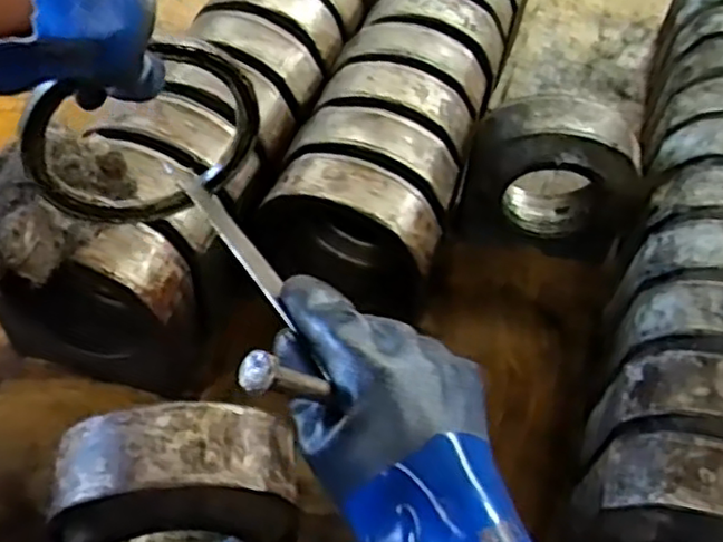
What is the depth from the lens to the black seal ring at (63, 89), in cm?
51.0
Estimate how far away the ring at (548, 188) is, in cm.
107.0
